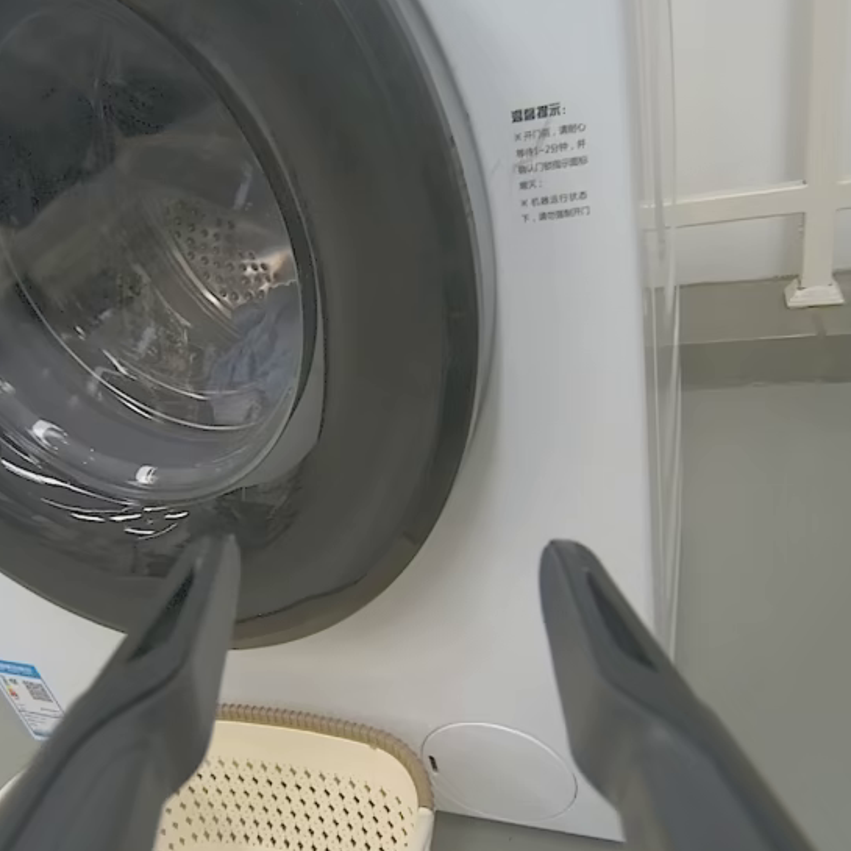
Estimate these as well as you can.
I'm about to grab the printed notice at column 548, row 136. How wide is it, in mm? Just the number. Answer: 29
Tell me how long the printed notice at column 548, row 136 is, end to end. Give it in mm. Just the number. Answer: 44
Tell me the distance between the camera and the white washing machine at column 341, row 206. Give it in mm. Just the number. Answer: 305
